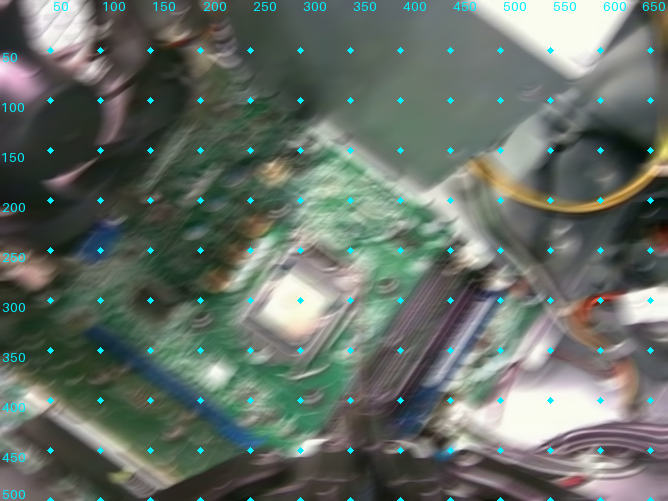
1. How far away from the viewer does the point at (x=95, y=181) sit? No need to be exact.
7 inches
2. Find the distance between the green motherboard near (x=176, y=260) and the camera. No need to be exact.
9 inches
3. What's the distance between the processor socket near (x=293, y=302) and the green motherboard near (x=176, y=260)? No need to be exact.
3 inches
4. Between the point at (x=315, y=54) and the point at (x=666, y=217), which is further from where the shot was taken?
the point at (x=666, y=217)
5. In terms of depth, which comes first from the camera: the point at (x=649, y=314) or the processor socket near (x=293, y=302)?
the point at (x=649, y=314)
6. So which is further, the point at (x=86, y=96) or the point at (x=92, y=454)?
the point at (x=92, y=454)
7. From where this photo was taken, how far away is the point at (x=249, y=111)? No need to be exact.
9 inches
